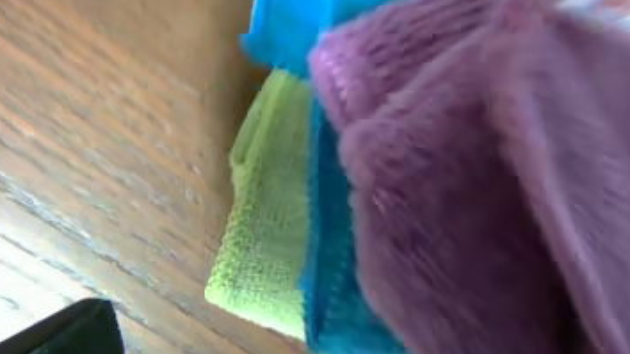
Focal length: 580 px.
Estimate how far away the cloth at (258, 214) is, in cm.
16.7
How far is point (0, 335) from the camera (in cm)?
16.5
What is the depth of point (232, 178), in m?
0.18
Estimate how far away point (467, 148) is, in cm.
10.2
